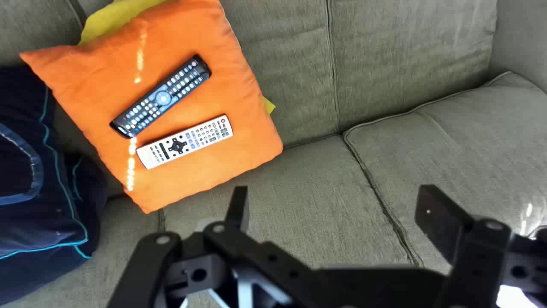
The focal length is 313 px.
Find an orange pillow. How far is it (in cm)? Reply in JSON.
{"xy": [239, 150], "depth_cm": 71.3}
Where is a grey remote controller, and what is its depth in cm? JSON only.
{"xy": [184, 142], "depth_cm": 64.2}
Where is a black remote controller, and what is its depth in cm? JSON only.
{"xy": [159, 97], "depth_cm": 58.7}
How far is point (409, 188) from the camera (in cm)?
79.2
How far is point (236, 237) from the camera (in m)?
0.11
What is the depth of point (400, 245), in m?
0.70
